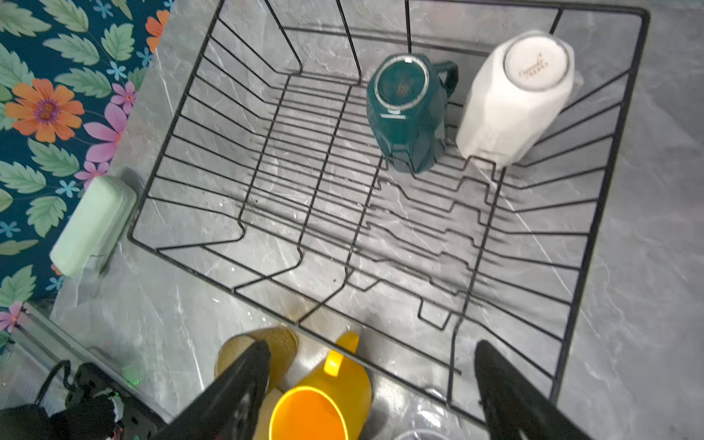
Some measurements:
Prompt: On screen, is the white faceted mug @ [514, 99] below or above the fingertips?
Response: The white faceted mug @ [514, 99] appears above the fingertips in the shot.

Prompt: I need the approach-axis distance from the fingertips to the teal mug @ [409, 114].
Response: The teal mug @ [409, 114]: 15.7 cm.

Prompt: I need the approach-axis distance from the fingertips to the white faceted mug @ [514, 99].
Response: The white faceted mug @ [514, 99]: 14.5 cm.

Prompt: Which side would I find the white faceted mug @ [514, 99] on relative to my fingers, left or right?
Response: From what I can see, right.

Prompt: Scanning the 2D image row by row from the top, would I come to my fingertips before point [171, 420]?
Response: Yes.

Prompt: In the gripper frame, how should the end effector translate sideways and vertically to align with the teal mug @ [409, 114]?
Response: You'd move 3.7 cm to the right and 6.3 cm up.

